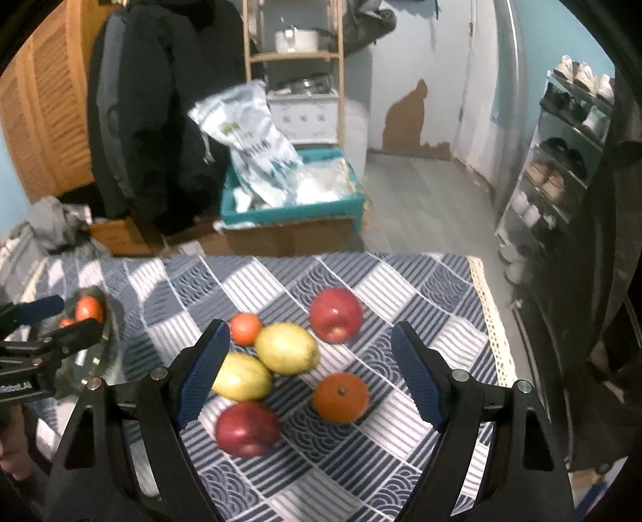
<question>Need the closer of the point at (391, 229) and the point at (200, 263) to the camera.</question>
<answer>the point at (200, 263)</answer>
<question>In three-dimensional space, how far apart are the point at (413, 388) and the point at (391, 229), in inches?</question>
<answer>40.7 inches</answer>
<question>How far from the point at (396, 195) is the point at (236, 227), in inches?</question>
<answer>37.7 inches</answer>
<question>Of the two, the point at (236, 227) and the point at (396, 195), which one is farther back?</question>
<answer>the point at (396, 195)</answer>
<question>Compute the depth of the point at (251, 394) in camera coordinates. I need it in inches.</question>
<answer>9.7 inches</answer>
